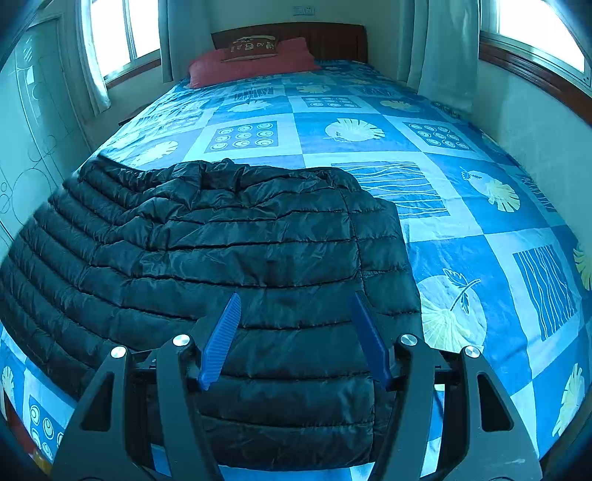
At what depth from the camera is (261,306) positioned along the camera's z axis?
0.562 ft

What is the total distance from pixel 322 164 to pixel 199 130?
37.9 cm

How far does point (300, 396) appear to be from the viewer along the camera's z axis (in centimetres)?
12.5

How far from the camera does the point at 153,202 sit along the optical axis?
23.9 centimetres

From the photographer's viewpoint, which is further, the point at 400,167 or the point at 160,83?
the point at 160,83

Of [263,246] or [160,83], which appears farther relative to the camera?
[160,83]

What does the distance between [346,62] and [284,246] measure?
1.67m

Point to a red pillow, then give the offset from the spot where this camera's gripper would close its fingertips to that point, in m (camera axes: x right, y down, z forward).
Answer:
(255,63), offset (-0.247, -1.078, 0.905)

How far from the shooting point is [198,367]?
63mm

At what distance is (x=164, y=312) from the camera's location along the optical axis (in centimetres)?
16.9

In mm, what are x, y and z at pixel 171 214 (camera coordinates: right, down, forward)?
(-148, -29, 239)

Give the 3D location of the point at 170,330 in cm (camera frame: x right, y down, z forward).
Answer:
(-10.6, 7.5, 15.8)

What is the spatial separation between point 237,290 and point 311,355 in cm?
8.0

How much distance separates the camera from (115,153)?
528mm

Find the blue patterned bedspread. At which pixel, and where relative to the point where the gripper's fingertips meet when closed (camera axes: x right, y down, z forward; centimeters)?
(370, 111), offset (20.8, -39.9, 42.1)

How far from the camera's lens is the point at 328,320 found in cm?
16.0

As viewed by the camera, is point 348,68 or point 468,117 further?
point 348,68

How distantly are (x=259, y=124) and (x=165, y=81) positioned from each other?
151.7 centimetres

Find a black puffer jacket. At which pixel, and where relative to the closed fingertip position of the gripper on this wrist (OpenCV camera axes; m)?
(229, 266), offset (-0.060, -0.013, 0.064)

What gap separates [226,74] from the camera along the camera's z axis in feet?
3.39
